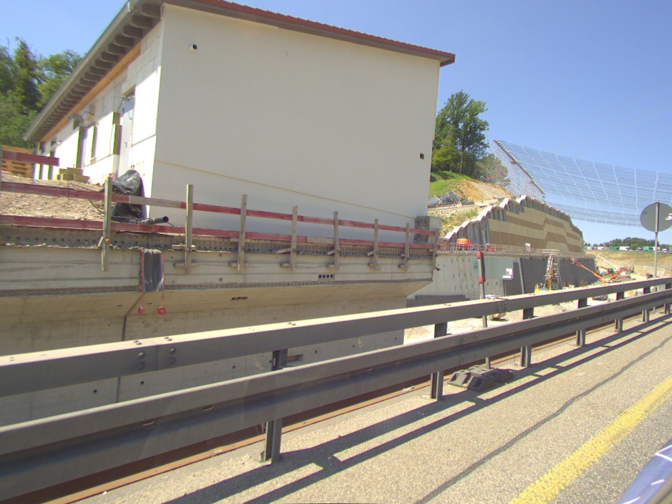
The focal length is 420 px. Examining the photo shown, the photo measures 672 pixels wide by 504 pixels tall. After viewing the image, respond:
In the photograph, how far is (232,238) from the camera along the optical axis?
9597 millimetres

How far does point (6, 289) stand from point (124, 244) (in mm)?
1949

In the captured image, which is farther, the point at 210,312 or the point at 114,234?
the point at 210,312

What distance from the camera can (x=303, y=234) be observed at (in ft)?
38.9

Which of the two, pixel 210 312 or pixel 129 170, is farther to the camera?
pixel 210 312

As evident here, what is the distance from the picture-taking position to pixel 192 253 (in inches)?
357

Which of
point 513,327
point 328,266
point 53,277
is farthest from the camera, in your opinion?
point 513,327

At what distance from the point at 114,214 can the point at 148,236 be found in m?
0.91

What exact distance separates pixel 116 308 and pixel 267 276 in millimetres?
3389

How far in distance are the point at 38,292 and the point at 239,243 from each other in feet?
13.0

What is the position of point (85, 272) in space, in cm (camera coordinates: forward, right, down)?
(771, -464, 36)

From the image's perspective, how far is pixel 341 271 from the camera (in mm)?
12090

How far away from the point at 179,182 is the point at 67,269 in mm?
2901

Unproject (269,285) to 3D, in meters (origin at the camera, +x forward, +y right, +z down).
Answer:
(10.45, -1.66, 0.81)

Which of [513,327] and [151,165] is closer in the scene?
[151,165]

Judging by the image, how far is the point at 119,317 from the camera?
360 inches

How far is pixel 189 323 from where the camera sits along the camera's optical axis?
1020 cm

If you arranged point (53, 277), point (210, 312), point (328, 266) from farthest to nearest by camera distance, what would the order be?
point (328, 266) > point (210, 312) > point (53, 277)

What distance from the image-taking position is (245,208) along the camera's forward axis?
31.9 ft

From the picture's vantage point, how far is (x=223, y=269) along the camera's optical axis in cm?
958

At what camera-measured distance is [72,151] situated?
15.5m

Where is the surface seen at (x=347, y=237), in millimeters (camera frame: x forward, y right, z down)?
(13006, 356, -451)

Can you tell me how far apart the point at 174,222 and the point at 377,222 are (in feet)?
21.8
